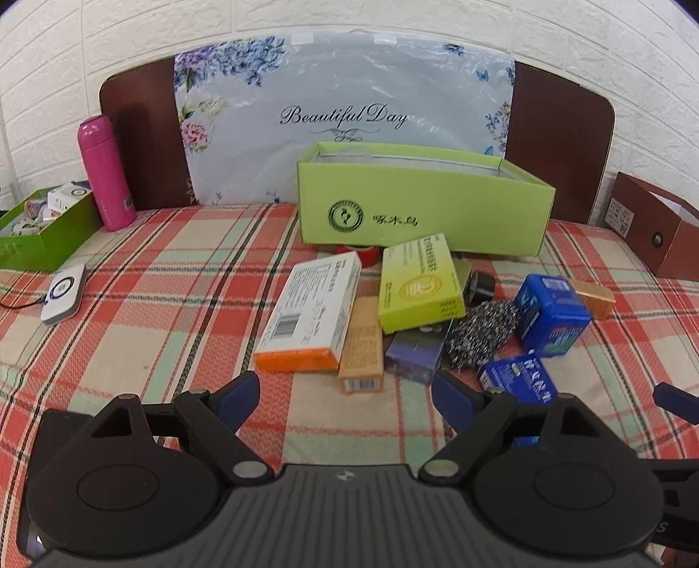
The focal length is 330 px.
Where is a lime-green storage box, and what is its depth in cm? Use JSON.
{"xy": [360, 194], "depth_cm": 30.6}
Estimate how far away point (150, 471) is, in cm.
5.2
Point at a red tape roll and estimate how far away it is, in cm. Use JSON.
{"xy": [370, 255], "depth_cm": 33.8}
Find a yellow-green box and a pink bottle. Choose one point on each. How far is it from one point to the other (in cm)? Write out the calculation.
Yellow-green box: pixel (420, 286), depth ≈ 25.4 cm
Pink bottle: pixel (100, 158), depth ≈ 35.8 cm
Gap across the image ≈ 47.7 cm
Depth gap = 35.8 − 25.4 = 10.4 cm
Total distance = √(gap across the image² + depth gap²) = √(47.7² + 10.4²) = 48.8 cm
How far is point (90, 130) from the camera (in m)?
0.32
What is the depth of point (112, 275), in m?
0.33
